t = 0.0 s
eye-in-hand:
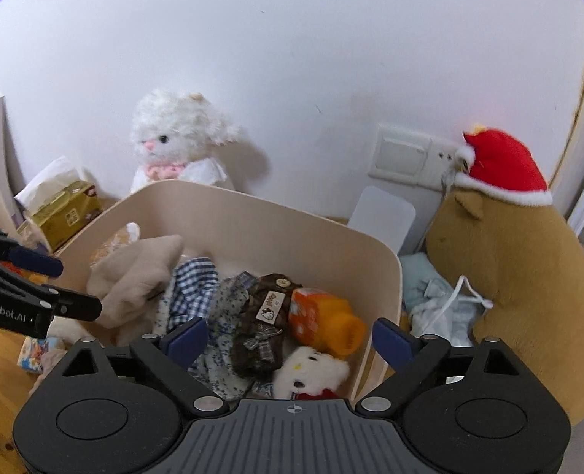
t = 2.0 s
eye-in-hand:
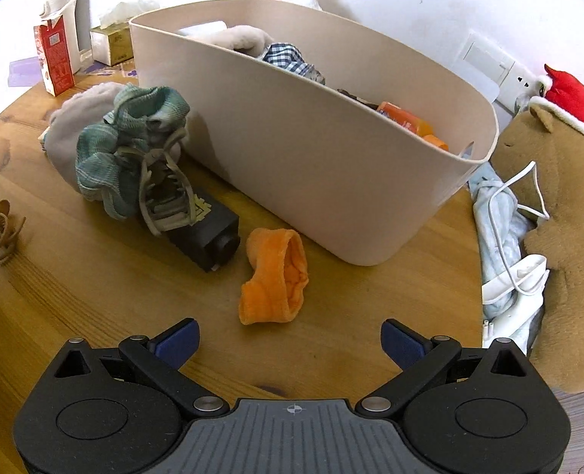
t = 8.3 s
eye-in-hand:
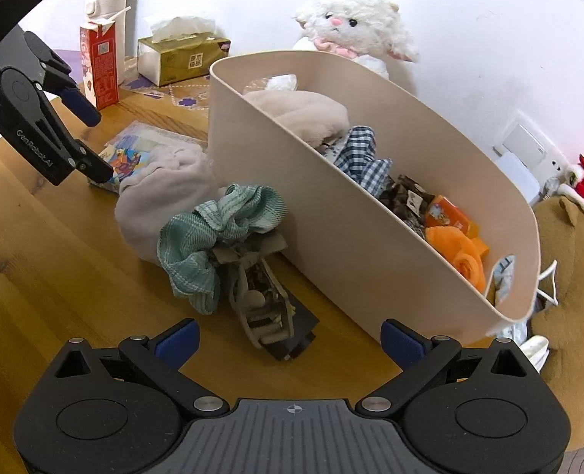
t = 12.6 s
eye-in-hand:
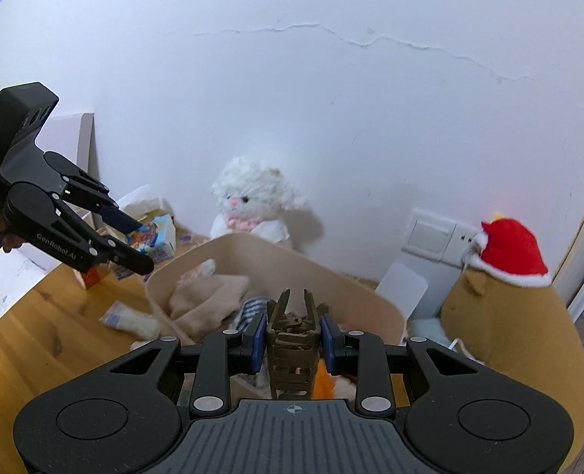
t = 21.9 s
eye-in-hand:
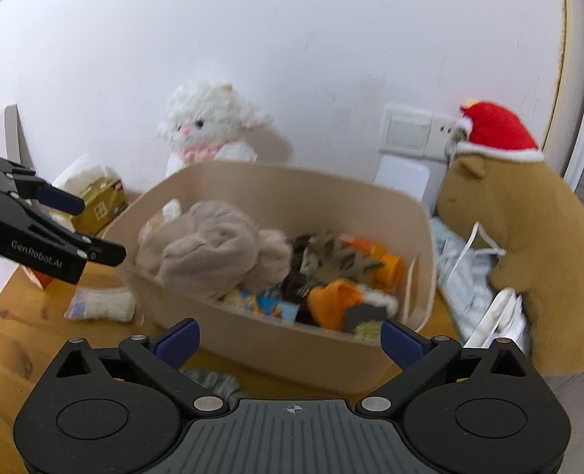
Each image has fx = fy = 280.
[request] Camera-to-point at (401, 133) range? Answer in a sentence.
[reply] The point at (401, 133) sits 0.452 meters from the camera.
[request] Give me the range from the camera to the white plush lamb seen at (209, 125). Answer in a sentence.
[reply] The estimated depth of the white plush lamb seen at (209, 125) from the camera is 0.351 meters.
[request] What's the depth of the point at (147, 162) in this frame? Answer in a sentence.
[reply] The depth of the point at (147, 162) is 0.497 meters.
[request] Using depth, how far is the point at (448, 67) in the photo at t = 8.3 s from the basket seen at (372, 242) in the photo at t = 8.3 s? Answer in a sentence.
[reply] The vector from the point at (448, 67) in the photo at t = 8.3 s to the basket seen at (372, 242) in the photo at t = 8.3 s has a length of 0.381 meters.
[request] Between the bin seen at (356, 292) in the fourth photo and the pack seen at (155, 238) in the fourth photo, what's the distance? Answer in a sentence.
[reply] The bin seen at (356, 292) in the fourth photo and the pack seen at (155, 238) in the fourth photo are 0.264 meters apart.
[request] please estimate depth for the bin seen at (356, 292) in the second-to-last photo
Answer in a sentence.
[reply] Relative to the camera, the bin seen at (356, 292) in the second-to-last photo sits at a depth of 0.375 meters.
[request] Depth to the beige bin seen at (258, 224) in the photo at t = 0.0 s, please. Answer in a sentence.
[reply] The distance between the lens and the beige bin seen at (258, 224) in the photo at t = 0.0 s is 0.311 meters.
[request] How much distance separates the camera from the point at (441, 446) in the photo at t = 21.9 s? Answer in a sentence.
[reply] The picture puts the point at (441, 446) in the photo at t = 21.9 s at a depth of 0.037 meters.
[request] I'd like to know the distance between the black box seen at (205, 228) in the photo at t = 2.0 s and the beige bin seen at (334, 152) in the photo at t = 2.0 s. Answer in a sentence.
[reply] The black box seen at (205, 228) in the photo at t = 2.0 s and the beige bin seen at (334, 152) in the photo at t = 2.0 s are 0.084 meters apart.
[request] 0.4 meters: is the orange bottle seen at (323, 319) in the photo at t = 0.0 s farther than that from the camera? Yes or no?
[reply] no
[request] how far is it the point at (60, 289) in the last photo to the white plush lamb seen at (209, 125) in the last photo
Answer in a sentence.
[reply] The point at (60, 289) in the last photo and the white plush lamb seen at (209, 125) in the last photo sit about 0.337 meters from each other.
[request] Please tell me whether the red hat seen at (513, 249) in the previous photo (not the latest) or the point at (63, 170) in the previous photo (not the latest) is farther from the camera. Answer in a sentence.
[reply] Of the pair the red hat seen at (513, 249) in the previous photo (not the latest) and the point at (63, 170) in the previous photo (not the latest), the one farther out is the red hat seen at (513, 249) in the previous photo (not the latest).
